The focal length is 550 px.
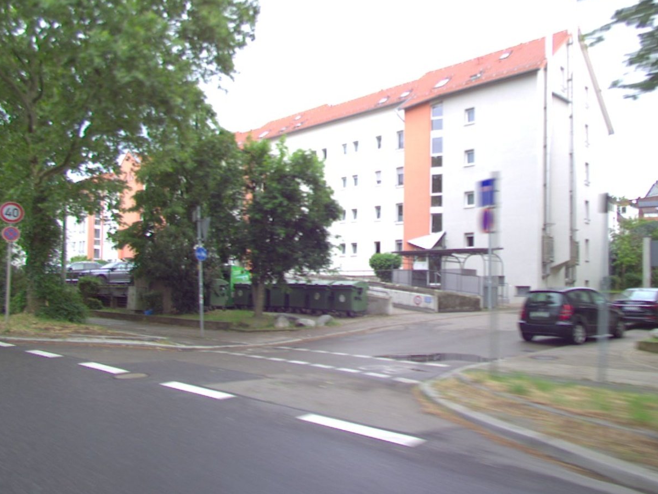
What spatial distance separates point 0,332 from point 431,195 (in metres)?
27.5

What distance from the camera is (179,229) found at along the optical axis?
23.7m

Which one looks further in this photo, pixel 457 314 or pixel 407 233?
pixel 407 233

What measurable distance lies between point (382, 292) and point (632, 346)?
1415 cm

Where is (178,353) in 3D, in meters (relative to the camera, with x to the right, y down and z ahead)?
(-3.52, 2.44, 13.15)

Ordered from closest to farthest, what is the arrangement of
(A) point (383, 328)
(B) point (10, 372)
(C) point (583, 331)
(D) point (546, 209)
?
(B) point (10, 372)
(C) point (583, 331)
(A) point (383, 328)
(D) point (546, 209)

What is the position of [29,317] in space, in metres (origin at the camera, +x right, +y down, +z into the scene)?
(-9.08, 2.09, 17.41)

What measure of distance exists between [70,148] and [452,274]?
19418mm

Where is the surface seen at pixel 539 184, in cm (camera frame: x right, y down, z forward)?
(1264, -363, 3205)

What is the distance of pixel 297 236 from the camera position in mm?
19655

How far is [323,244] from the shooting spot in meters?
20.0

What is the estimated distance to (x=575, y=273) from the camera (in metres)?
34.2

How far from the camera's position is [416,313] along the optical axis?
24396 millimetres

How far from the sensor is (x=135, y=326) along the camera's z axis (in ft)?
74.4

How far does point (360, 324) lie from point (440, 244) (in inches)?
679

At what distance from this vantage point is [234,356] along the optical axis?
12.4 metres

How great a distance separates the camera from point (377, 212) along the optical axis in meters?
42.6

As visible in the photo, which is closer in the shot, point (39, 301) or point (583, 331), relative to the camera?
point (583, 331)

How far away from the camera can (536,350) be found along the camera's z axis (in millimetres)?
13857

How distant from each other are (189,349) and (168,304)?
1354 cm

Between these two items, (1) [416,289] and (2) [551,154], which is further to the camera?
(2) [551,154]

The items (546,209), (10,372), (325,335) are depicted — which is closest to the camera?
(10,372)

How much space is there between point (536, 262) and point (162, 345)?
24.0 metres
